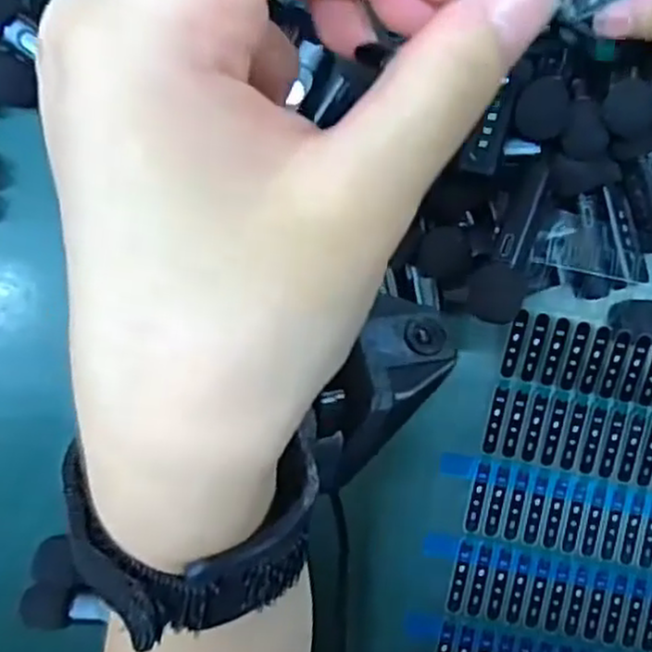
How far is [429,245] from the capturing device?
0.926 ft

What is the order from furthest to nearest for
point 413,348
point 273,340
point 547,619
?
point 547,619
point 413,348
point 273,340

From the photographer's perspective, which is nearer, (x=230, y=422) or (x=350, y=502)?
(x=230, y=422)

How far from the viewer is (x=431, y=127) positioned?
114 mm

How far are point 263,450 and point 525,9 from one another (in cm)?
8.7

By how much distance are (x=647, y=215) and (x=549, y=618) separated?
0.608 ft

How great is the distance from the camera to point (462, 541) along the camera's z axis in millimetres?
315

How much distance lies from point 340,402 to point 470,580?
0.18 m

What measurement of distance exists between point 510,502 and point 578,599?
0.177 feet

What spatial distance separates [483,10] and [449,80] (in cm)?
1.3

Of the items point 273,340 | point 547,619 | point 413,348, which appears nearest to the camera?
point 273,340

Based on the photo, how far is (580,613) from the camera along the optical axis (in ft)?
1.00

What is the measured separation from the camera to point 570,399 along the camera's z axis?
29.9cm

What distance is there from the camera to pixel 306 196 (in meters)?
0.11

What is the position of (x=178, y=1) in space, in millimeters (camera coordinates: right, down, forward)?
(-19, -44, 101)

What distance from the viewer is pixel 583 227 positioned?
281 mm

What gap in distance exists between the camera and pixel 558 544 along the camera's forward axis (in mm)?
307

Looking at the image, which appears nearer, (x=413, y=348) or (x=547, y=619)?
(x=413, y=348)

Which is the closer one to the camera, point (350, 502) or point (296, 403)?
point (296, 403)

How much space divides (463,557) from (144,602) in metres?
0.20

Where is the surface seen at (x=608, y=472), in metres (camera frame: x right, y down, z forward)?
(0.127, 0.066, 0.300)

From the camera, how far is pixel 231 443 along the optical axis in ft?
0.40

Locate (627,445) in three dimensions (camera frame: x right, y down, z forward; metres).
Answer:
(0.135, 0.053, 0.297)
